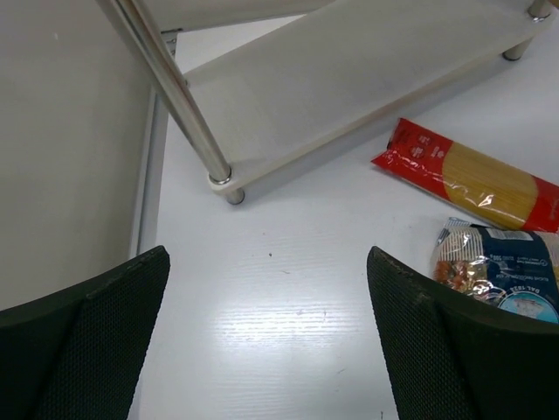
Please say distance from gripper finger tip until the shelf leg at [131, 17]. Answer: Right now, the shelf leg at [131, 17] is 17.6 cm from the gripper tips.
